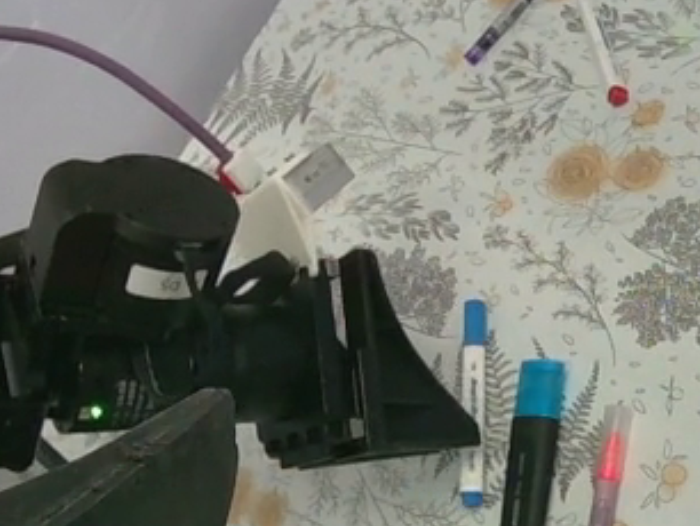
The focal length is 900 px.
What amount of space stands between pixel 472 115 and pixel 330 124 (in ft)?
0.42

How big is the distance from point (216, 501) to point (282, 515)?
0.43m

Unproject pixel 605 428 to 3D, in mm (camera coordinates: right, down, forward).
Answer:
(130, 85, 445)

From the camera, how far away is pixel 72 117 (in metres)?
0.78

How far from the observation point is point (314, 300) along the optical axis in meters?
0.43

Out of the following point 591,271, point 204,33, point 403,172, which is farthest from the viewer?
point 204,33

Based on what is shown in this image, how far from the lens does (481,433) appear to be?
0.50 metres

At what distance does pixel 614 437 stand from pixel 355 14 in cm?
43.9

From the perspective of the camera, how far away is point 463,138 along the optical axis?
1.997ft

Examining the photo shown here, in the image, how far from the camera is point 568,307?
499 mm

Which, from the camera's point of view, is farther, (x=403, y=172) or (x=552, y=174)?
(x=403, y=172)

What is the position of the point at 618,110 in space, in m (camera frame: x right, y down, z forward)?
(0.165, -0.094, 0.539)

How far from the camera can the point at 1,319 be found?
0.38 metres

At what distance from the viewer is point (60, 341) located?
1.213 ft

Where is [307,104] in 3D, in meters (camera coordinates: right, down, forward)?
(-0.031, -0.125, 0.728)

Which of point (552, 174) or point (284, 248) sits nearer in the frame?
point (284, 248)

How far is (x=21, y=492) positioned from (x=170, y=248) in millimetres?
243

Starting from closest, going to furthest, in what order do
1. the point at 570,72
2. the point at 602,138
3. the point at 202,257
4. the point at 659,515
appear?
the point at 202,257
the point at 659,515
the point at 602,138
the point at 570,72

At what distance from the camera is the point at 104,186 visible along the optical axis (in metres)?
0.34

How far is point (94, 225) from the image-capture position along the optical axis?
1.108ft

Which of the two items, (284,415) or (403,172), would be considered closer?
(284,415)

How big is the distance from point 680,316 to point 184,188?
26.1 cm

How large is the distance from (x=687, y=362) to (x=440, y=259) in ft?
0.60
